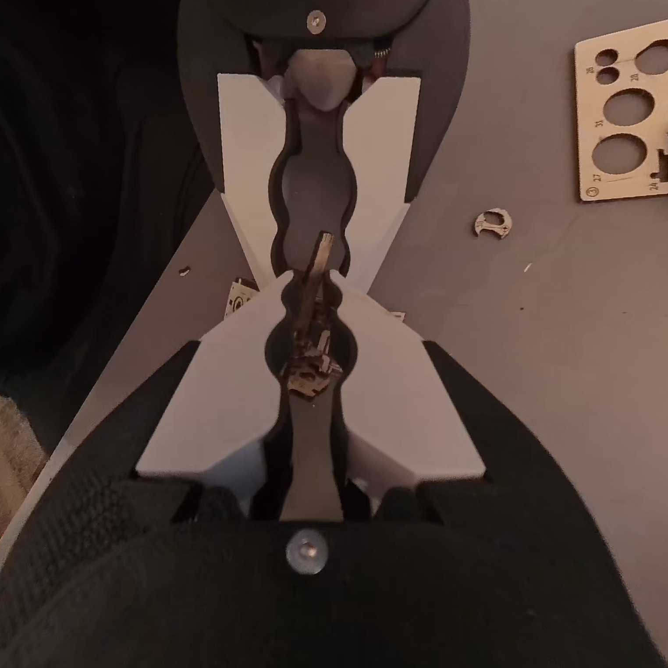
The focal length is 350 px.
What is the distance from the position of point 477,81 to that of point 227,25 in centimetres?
16.4

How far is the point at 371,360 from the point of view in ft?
0.294

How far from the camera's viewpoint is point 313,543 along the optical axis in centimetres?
5.4

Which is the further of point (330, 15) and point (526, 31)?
point (526, 31)

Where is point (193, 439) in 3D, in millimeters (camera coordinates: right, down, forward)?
(-28, 20, 69)

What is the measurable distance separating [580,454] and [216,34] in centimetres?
22.7

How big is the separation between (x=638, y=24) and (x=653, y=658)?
265mm

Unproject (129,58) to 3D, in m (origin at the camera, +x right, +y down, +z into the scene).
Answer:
(-0.176, -0.235, 0.273)

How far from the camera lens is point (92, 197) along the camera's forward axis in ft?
0.835

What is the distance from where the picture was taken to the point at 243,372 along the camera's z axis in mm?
84

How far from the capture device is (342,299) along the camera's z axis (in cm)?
11.3

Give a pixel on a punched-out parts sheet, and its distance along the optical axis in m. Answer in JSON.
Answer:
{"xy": [656, 118], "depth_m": 0.172}

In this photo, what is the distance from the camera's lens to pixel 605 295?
0.178 metres

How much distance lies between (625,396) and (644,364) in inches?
0.65

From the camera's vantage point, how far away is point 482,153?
0.202 metres

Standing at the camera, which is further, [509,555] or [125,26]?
[125,26]

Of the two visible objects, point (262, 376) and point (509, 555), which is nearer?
point (509, 555)

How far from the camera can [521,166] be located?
194 millimetres

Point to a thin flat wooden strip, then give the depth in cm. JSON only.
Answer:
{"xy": [321, 255], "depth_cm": 14.5}
